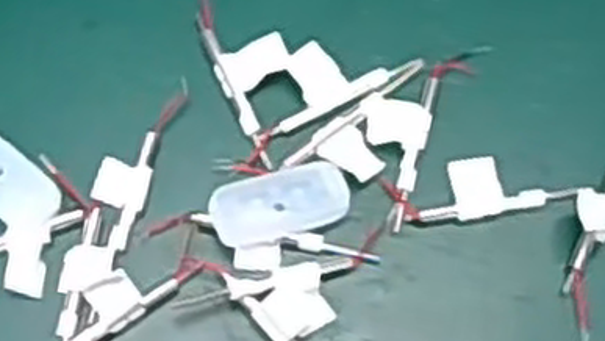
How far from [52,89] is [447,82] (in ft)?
0.420

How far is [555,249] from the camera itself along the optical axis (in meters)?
0.374

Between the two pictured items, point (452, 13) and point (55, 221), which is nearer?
point (55, 221)

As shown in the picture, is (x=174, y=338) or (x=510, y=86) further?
(x=510, y=86)

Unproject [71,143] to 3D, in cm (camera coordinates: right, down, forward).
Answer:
(-7.3, -0.9, 36.9)

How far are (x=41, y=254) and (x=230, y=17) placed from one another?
0.099 metres

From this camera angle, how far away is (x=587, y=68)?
39.7cm

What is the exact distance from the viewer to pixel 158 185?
1.209 ft

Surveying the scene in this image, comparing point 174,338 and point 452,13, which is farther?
point 452,13

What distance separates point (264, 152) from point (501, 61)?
0.084 meters

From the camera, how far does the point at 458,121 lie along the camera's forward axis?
0.386 metres

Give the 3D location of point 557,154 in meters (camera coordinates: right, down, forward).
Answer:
(0.081, -0.005, 0.385)

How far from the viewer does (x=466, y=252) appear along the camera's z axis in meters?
0.373

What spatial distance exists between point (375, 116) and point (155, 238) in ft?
0.264

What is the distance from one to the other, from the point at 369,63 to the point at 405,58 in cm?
1.2

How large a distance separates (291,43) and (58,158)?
0.084 meters

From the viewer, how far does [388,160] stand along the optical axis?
378mm

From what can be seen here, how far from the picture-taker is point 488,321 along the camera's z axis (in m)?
0.368

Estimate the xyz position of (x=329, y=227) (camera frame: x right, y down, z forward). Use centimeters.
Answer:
(0.8, 1.8, 36.8)

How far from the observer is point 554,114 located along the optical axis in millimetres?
390

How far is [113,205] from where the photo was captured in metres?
0.365
